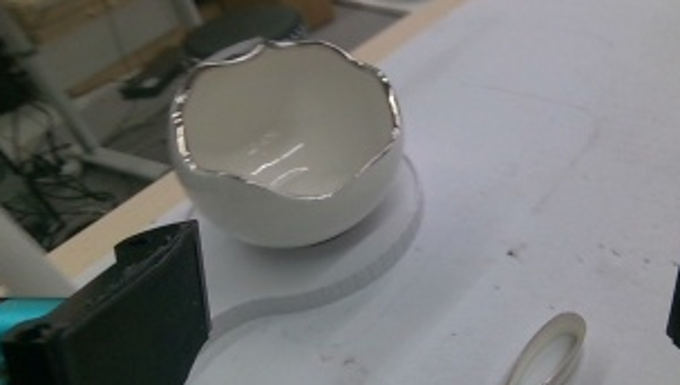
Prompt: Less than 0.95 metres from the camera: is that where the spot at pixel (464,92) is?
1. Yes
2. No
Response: 1

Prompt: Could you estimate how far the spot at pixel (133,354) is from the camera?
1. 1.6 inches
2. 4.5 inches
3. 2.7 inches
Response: 3

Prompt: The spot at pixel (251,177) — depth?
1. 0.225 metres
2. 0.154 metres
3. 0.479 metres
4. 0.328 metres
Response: 4

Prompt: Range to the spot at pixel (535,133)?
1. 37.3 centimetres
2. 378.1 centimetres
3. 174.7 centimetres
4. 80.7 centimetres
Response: 1

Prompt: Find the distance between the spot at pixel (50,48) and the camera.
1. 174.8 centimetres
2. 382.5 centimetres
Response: 1

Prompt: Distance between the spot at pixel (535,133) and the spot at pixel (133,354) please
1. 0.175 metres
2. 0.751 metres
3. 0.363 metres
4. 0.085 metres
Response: 3

